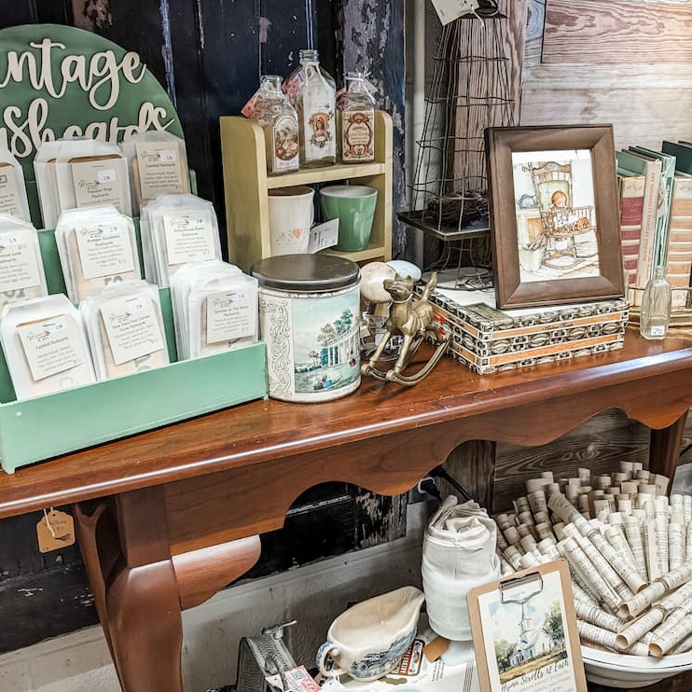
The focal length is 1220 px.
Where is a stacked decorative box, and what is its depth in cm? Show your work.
Pixel: (526, 328)
Edges: (438, 317), (624, 333)
Apparent span = sqrt((624 - 438)**2 + (333 - 317)**2) = 187 px
Real span ~ 23.4 cm
Distance from the camera = focal length * real span / apparent span = 1220 * 23.4 / 187 = 152.7 cm
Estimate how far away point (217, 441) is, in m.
1.343
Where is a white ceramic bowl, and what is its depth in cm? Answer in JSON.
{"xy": [657, 668], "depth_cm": 164.3}
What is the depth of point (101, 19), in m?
1.475
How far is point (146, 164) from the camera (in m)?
1.446
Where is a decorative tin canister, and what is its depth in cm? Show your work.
Pixel: (310, 325)
Edges: (303, 254), (316, 401)
Apparent span = sqrt((316 - 303)**2 + (401 - 254)**2) = 148 px
Real span ~ 17.1 cm
Distance from the camera = focal length * real span / apparent span = 1220 * 17.1 / 148 = 141.0 cm
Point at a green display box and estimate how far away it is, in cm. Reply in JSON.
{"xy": [74, 405], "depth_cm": 129.4}
